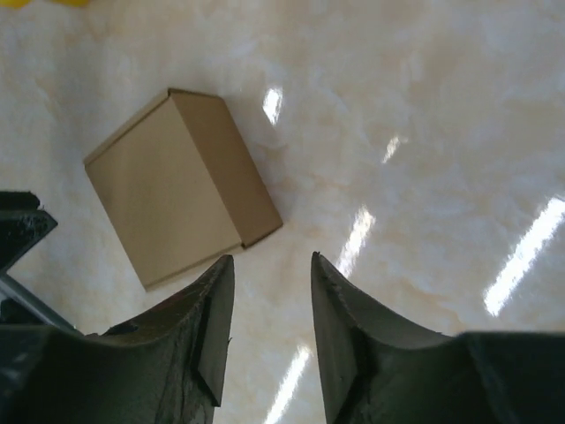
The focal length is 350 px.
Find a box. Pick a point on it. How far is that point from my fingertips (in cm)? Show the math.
Where the fingertips would meet: pixel (273, 262), depth ≈ 14.9 cm
Box: pixel (175, 178), depth ≈ 22.5 cm
Forward = object depth − fingertip depth = 22.5 − 14.9 = 7.6 cm
Right of the fingertips ≈ -6.6 cm
Down from the fingertips ≈ -4.4 cm
Total distance = √(forward² + right² + down²) = √(7.6² + (-6.6)² + (-4.4)²) = 11.0 cm
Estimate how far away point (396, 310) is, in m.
0.246
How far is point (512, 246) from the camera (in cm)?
20.7
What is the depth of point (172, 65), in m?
0.278
